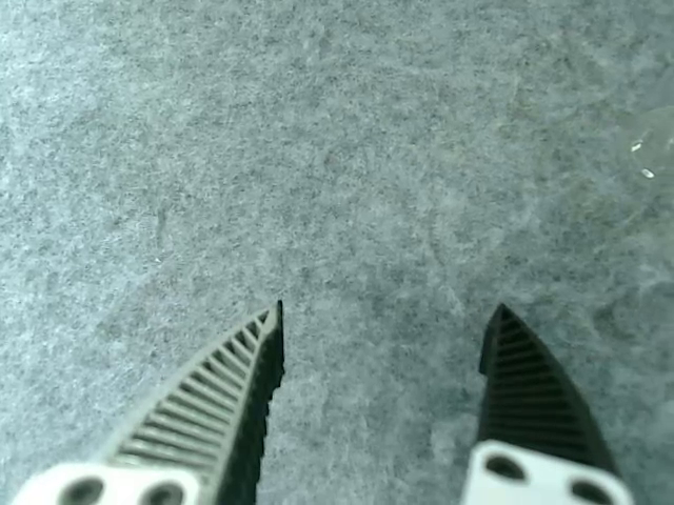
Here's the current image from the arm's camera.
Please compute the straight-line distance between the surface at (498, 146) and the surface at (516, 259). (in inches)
1.7 inches
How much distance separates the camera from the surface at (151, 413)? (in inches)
3.6 inches
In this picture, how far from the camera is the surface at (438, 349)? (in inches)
6.9 inches
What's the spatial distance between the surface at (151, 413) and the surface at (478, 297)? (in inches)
4.9 inches
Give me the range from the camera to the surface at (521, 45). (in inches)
7.4 inches
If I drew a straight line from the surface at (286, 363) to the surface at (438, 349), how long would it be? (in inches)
2.2 inches
